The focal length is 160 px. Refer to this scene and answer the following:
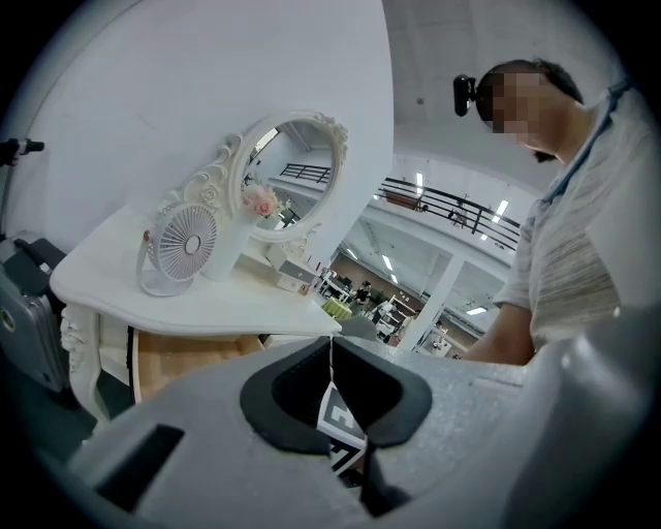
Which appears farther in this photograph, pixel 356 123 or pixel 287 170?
pixel 287 170

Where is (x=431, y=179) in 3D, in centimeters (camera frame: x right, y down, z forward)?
(299.1, -245.8, 386.7)

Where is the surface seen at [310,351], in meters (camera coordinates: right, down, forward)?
(-0.012, 0.053, 0.083)

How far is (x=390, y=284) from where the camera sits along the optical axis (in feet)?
17.25

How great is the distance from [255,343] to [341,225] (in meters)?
0.88

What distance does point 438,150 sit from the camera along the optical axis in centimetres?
310.7

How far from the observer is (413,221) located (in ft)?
9.40

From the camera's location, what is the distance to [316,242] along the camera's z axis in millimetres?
960

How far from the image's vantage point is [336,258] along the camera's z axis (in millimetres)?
5988

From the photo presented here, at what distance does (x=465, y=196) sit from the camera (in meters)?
3.34

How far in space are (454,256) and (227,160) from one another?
302.5 centimetres

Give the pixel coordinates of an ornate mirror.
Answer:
(293, 169)

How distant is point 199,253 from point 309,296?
0.74 m

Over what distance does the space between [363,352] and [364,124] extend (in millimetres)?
1095

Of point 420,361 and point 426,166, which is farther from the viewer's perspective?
point 426,166

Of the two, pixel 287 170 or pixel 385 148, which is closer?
pixel 385 148

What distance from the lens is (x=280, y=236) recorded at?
754mm

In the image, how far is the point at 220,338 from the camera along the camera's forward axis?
1.214 feet
